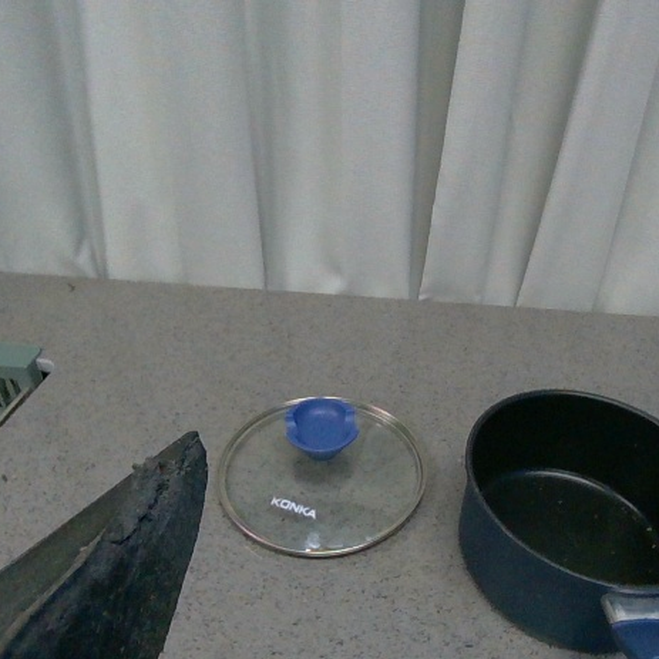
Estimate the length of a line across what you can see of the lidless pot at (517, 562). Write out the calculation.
True span ≈ 18.0 cm
Opposite edges: (557, 390), (596, 651)
Span in pixels = √((596 − 557)² + (651 − 390)²) = 264 px
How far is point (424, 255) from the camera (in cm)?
69.6
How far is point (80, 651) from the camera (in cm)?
6.6
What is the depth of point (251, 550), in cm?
40.8
